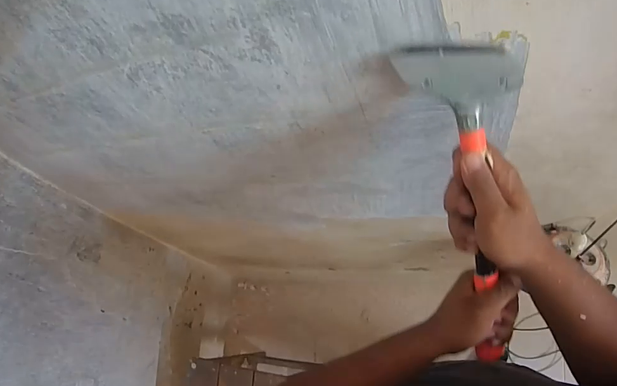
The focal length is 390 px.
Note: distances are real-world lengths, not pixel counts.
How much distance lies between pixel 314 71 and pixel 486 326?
0.284 meters

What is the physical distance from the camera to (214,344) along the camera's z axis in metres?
1.439

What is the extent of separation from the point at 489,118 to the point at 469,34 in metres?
0.136

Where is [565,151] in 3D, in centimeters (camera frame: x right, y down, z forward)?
(32.9, -4.5, 42.1)

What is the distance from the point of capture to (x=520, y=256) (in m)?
0.274

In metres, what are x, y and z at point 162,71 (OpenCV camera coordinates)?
(-0.143, -0.112, 0.344)

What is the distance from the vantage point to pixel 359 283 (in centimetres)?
141.4

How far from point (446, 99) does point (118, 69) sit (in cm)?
30.9

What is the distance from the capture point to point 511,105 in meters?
0.343

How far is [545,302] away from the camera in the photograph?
0.295 meters

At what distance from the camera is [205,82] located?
1.171 ft

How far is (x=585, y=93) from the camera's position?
0.977 feet

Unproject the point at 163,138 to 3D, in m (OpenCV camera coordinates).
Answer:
(-0.193, -0.066, 0.489)

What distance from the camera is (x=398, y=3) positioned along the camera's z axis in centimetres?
24.2

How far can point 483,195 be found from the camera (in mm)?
280
